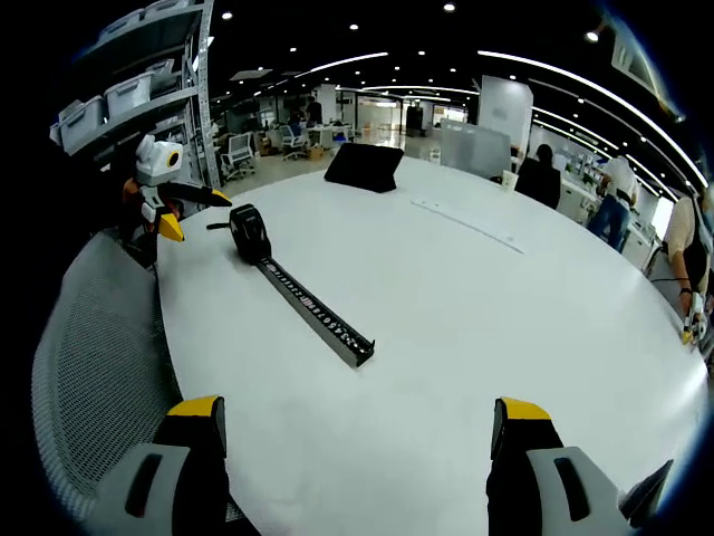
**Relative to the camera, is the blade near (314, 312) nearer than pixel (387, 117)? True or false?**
true

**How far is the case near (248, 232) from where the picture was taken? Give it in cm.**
33.4 centimetres

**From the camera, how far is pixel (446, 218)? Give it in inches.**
18.3 inches

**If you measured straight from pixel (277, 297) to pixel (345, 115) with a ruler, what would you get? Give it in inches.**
244.2 inches

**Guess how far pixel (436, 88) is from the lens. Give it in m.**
3.980 metres

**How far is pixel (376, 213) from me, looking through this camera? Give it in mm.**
470 millimetres

